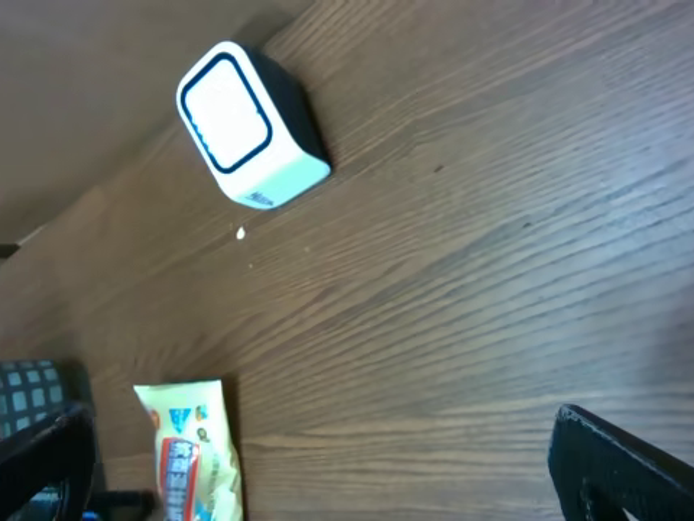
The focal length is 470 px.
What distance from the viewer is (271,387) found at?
18.11 inches

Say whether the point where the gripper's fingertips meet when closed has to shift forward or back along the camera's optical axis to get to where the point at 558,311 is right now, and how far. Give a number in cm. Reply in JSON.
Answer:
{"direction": "forward", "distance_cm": 22.2}

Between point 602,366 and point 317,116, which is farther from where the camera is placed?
point 317,116

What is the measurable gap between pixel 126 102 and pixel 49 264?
1.244ft

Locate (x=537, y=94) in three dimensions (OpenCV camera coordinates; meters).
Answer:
(0.129, -0.113, 0.324)

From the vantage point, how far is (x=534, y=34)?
0.325 metres

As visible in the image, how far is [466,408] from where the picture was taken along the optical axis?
352 millimetres

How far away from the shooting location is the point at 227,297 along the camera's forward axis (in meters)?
0.494

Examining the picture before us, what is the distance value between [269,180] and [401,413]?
0.725ft

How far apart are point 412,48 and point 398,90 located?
34mm

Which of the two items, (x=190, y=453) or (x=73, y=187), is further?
(x=73, y=187)

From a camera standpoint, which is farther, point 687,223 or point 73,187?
point 73,187

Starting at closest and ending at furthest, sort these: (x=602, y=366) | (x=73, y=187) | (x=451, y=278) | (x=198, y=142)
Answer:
(x=602, y=366) < (x=451, y=278) < (x=198, y=142) < (x=73, y=187)

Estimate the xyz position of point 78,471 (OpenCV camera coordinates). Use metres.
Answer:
(-0.051, 0.040, 0.086)

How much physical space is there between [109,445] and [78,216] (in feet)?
1.096

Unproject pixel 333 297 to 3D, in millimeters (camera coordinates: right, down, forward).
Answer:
(-13, 33, 418)

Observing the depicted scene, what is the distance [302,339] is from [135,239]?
29.7 centimetres

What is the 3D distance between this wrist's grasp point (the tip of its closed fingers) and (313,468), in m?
0.373

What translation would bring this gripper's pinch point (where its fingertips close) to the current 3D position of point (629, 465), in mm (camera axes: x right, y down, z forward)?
(48, -3, -21)

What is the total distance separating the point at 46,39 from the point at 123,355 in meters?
0.389

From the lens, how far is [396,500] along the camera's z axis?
38.5 centimetres

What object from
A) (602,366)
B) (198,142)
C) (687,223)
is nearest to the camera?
(687,223)

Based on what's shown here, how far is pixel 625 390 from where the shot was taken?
29.7 cm

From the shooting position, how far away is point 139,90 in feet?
1.598

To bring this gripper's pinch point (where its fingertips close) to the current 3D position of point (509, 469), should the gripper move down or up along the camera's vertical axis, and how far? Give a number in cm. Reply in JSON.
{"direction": "down", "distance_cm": 11.2}

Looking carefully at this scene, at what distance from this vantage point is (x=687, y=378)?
11.02 inches

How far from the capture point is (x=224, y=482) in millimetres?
465
